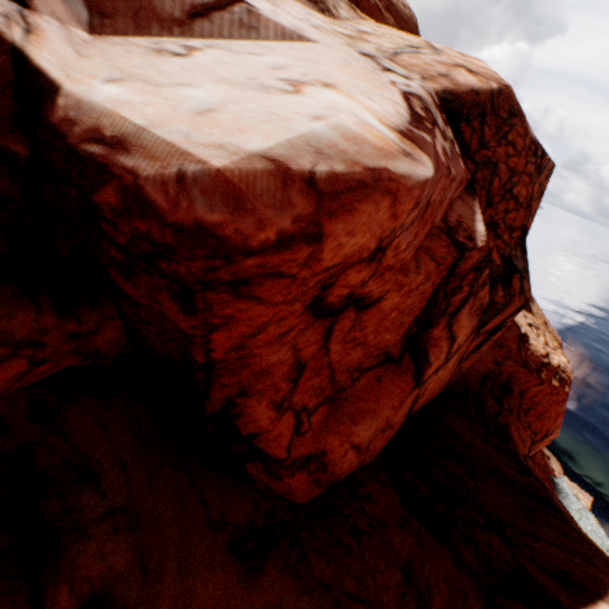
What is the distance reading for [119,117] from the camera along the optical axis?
13.8ft

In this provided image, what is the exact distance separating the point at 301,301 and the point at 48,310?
2829 mm

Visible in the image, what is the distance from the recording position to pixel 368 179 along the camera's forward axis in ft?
14.7

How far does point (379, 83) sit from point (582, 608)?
9.58 metres

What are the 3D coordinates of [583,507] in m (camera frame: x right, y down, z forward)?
(22.63, 16.23, 36.04)

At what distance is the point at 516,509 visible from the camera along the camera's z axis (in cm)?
928

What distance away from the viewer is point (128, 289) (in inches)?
186

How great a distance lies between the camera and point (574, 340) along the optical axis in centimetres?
7393

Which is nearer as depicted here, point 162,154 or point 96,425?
point 162,154

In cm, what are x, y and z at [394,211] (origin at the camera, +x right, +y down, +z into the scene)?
(107, -112, 488)

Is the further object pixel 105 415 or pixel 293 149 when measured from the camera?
pixel 105 415

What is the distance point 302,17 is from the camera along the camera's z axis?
849 cm

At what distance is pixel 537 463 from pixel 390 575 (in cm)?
2762

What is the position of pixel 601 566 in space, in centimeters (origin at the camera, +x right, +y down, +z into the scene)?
(567, 495, 860)

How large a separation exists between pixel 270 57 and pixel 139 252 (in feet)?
14.1

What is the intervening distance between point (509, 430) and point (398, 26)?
19973 mm

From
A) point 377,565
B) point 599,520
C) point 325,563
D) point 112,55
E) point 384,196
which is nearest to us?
point 384,196

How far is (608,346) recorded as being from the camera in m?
77.6

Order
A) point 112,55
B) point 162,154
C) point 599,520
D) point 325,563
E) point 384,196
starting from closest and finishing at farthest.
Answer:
point 162,154
point 384,196
point 112,55
point 325,563
point 599,520

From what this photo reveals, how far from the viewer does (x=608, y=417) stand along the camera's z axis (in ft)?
172

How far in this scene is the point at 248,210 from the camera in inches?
151

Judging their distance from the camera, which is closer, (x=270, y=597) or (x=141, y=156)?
(x=141, y=156)

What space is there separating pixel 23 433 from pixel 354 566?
5.10 m
